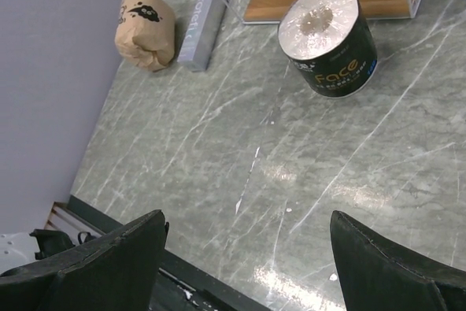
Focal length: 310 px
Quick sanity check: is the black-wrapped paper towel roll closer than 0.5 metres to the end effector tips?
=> Yep
